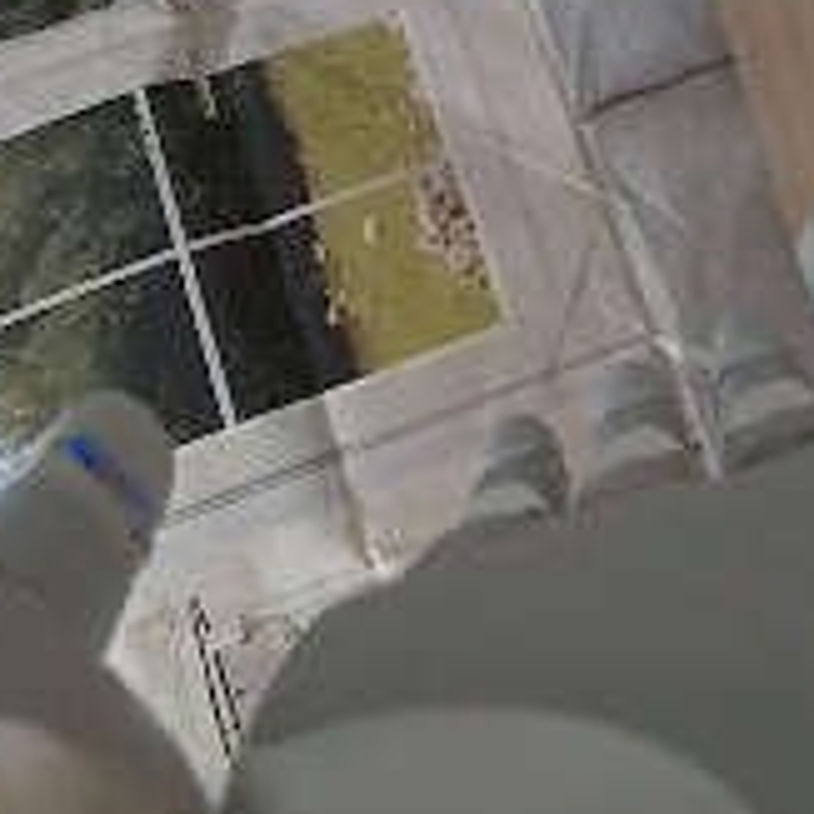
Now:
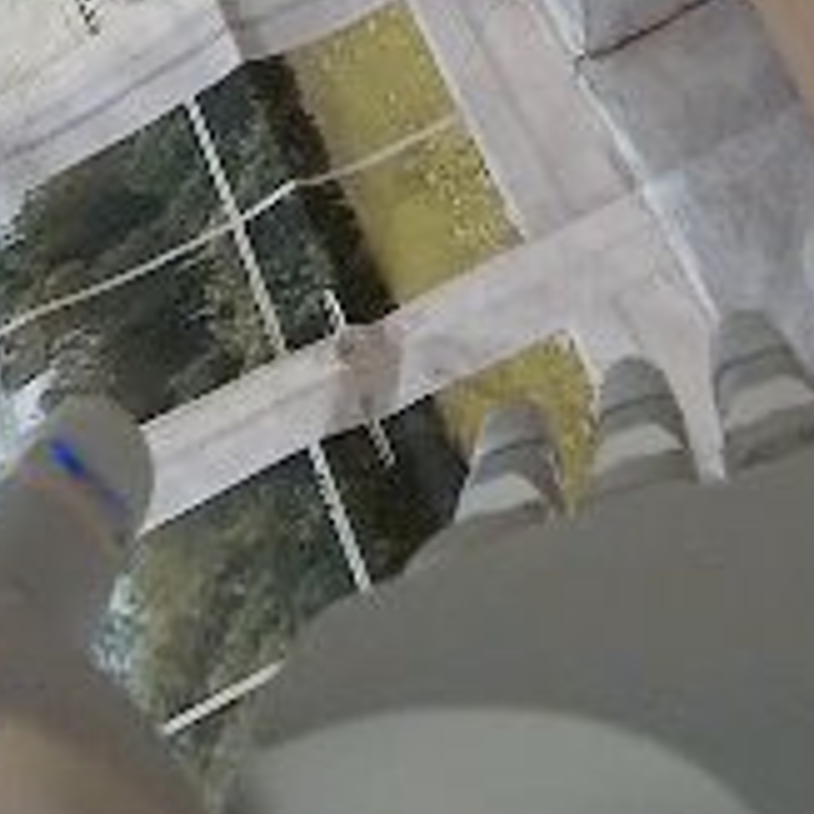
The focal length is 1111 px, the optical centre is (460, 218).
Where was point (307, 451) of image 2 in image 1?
[130, 96]
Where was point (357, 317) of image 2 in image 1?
out of view
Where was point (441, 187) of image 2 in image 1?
out of view
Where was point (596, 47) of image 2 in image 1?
out of view
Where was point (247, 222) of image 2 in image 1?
out of view
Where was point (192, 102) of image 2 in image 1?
out of view
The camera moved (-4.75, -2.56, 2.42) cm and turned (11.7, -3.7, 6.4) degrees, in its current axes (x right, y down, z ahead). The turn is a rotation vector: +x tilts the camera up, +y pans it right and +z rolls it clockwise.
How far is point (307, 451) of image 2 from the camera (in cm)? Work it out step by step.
In image 1: (130, 96)
Lens distortion: small, but non-square pixels can throw off triangulation
Estimated depth ~ 48.5 cm
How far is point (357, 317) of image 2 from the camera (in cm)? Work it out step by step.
In image 1: out of view, so can't triangulate
Estimated depth ~ 51.7 cm
